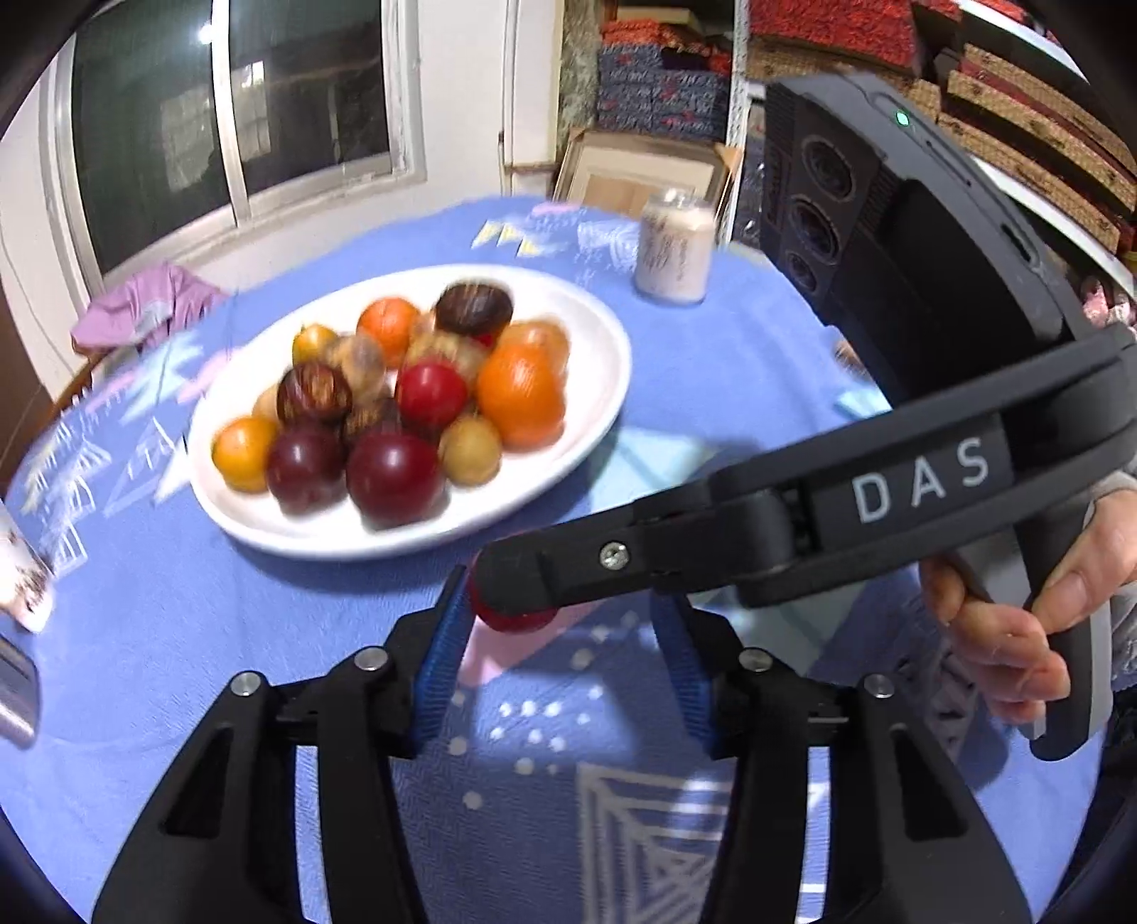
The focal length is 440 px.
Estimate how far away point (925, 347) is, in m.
0.077
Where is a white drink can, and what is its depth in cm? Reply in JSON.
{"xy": [676, 222], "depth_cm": 29.4}
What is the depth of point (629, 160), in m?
1.122
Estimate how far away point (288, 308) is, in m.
0.347
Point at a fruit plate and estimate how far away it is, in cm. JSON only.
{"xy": [582, 313], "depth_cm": 26.8}
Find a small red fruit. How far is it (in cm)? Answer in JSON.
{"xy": [432, 392], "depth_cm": 17.4}
